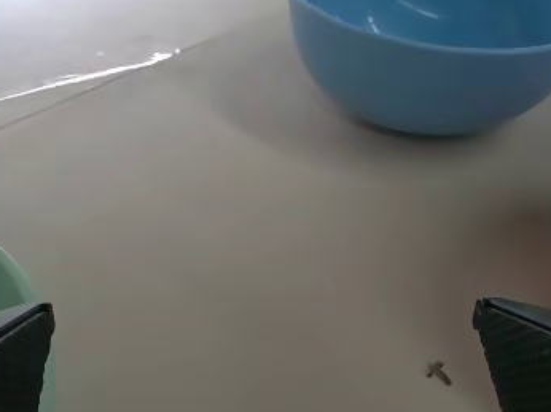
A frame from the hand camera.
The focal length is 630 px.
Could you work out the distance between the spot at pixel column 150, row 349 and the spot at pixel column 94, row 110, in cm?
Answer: About 14.8 centimetres.
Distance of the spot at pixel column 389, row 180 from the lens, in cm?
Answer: About 25.5 centimetres.
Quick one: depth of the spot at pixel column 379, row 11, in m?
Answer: About 0.335 metres.
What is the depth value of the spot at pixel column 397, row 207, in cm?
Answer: About 24.2 centimetres.
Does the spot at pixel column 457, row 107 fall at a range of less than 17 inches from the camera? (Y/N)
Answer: Y.
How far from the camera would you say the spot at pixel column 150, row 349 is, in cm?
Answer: About 18.1 centimetres.
